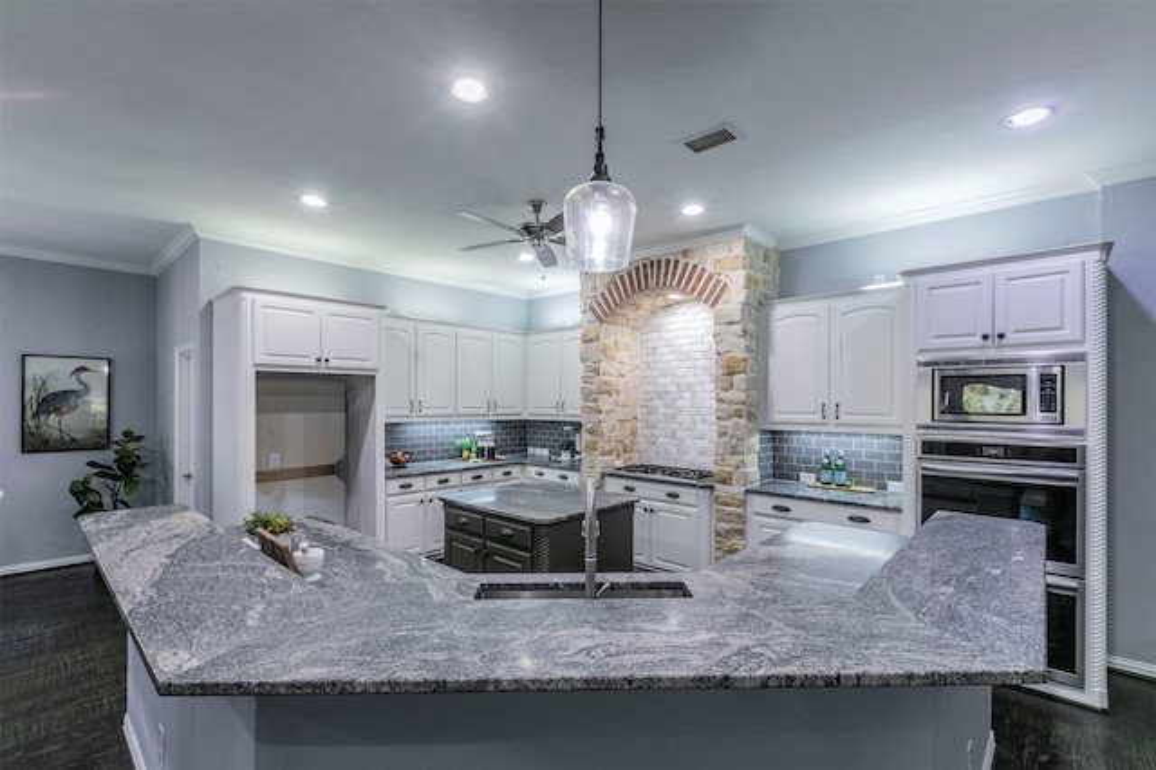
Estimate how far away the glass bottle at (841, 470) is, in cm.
416.8
